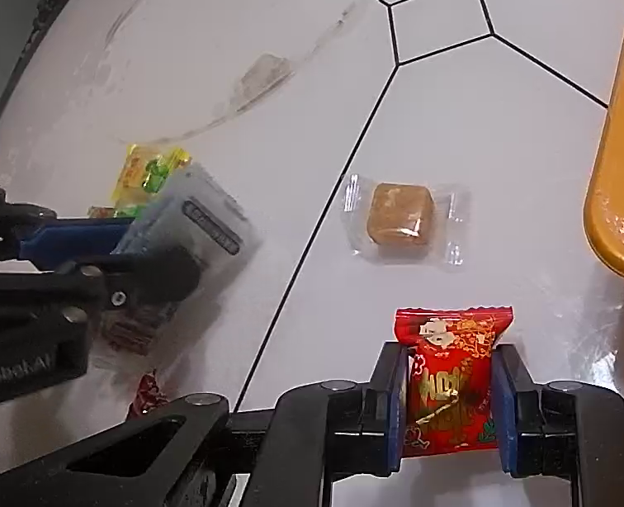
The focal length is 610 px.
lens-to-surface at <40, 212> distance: 218mm
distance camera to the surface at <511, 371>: 114mm
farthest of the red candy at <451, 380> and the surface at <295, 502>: The red candy at <451, 380>
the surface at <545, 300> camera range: 185mm
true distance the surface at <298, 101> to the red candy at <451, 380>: 180mm
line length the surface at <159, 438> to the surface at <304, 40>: 252mm
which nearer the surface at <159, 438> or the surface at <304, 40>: The surface at <159, 438>
